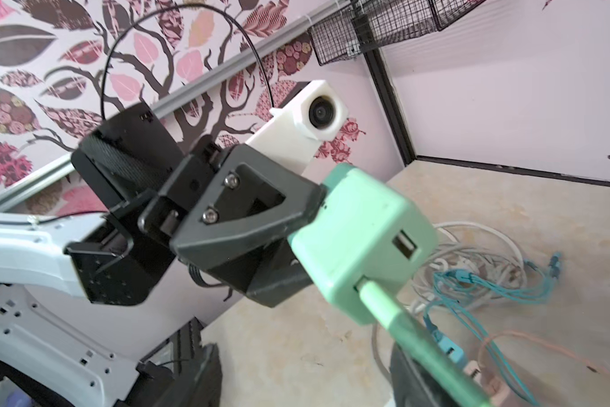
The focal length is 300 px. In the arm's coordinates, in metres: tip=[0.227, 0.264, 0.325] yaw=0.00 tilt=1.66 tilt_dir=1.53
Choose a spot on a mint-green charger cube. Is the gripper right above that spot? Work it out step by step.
Mint-green charger cube: pixel (362, 231)
Where the gripper would land: below the image
Gap right in the image ≈ 0.032 m
Gap up in the image ≈ 0.013 m
Image right, in the arm's axes = (cos(yaw), sin(yaw)) = (cos(0.00), sin(0.00)) = (1.000, 0.000)
Image up, in the arm's axes = (-sin(yaw), cos(yaw)) = (0.000, 1.000)
Move = gap right × image right + gap up × image up = 0.032 × (1.000, 0.000) + 0.013 × (0.000, 1.000) = (0.032, 0.013) m
Goal = tip + move = (0.227, 0.264) + (0.032, 0.013) = (0.259, 0.277) m
Length of the move = √(0.032² + 0.013²) = 0.035 m
Lined up (within 0.02 m)? 0.035 ≥ 0.02, so no
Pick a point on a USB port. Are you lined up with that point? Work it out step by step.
USB port: pixel (404, 247)
Where the gripper would land: below the image
Gap right in the image ≈ 0.042 m
Gap up in the image ≈ 0.012 m
Image right, in the arm's axes = (cos(yaw), sin(yaw)) = (cos(0.00), sin(0.00)) = (1.000, 0.000)
Image up, in the arm's axes = (-sin(yaw), cos(yaw)) = (0.000, 1.000)
Move = gap right × image right + gap up × image up = 0.042 × (1.000, 0.000) + 0.012 × (0.000, 1.000) = (0.042, 0.012) m
Goal = tip + move = (0.227, 0.264) + (0.042, 0.012) = (0.269, 0.276) m
Length of the move = √(0.042² + 0.012²) = 0.044 m
Lined up (within 0.02 m)? 0.044 ≥ 0.02, so no
